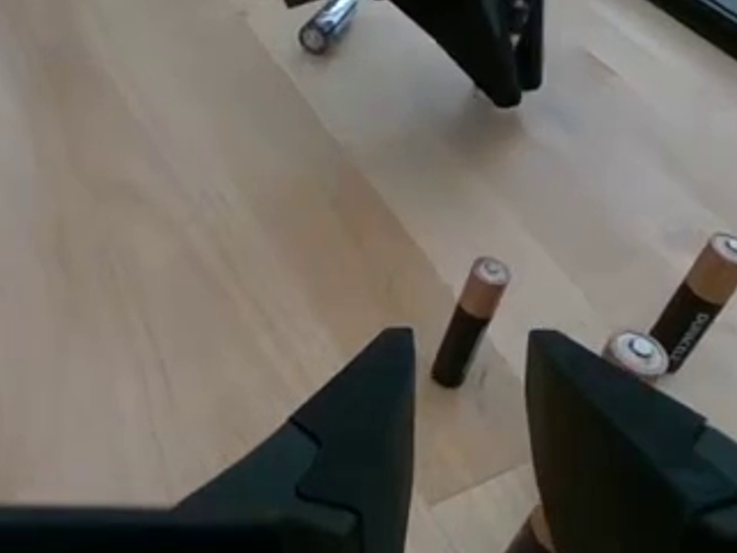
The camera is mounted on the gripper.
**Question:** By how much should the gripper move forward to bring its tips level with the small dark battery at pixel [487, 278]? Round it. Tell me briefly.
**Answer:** 7 cm more.

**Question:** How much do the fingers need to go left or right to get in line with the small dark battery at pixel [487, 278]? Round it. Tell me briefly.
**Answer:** Best guess: 1 cm right.

